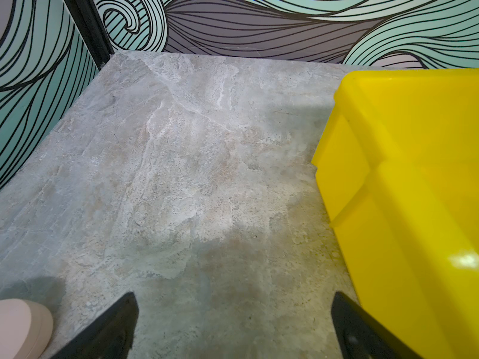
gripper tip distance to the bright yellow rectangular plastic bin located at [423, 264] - 7.8 centimetres.
